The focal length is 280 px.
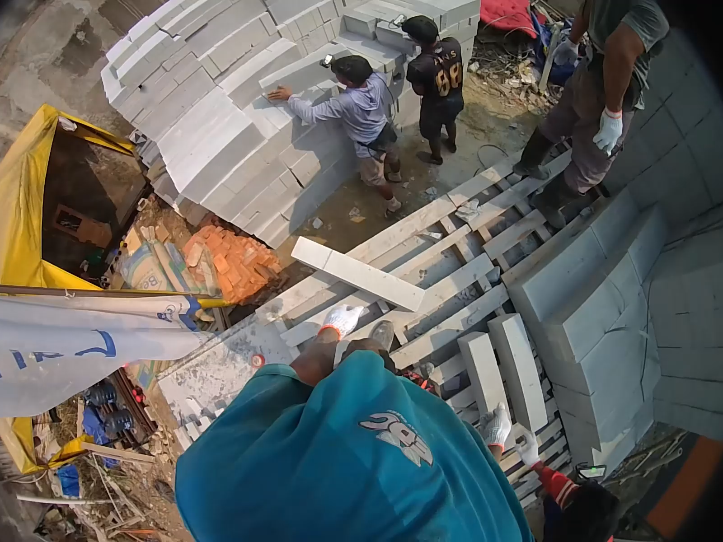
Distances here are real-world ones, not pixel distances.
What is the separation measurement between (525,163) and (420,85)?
896mm

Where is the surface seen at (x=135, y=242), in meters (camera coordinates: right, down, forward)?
(-2.770, -0.378, 2.579)

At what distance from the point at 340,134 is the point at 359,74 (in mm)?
796

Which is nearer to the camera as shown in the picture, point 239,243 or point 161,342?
point 161,342

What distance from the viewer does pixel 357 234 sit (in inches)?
104.40

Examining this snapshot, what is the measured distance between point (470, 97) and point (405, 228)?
272.7cm

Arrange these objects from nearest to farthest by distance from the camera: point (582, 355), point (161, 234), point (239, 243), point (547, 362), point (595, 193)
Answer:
1. point (582, 355)
2. point (547, 362)
3. point (595, 193)
4. point (239, 243)
5. point (161, 234)

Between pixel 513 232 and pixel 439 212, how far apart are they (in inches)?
19.00

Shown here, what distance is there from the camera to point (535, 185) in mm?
1458

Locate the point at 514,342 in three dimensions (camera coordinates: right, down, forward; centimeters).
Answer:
(69.6, 31.2, 108.8)

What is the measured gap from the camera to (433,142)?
241.0cm

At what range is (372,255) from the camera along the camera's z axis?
4.678ft

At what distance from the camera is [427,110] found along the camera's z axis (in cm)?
194.2

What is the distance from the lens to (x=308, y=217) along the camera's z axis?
9.189 ft

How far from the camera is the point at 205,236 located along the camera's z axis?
6.666 ft

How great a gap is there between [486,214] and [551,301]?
0.593m

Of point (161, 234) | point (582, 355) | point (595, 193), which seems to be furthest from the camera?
point (161, 234)

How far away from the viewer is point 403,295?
3.874 ft

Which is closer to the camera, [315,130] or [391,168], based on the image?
[315,130]

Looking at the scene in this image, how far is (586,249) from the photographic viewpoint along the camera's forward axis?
1163 mm

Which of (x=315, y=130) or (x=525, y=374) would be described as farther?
(x=315, y=130)

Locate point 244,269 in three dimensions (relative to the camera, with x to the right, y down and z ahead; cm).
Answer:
(-93.0, -1.3, 208.5)

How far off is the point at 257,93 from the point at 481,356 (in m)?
2.163
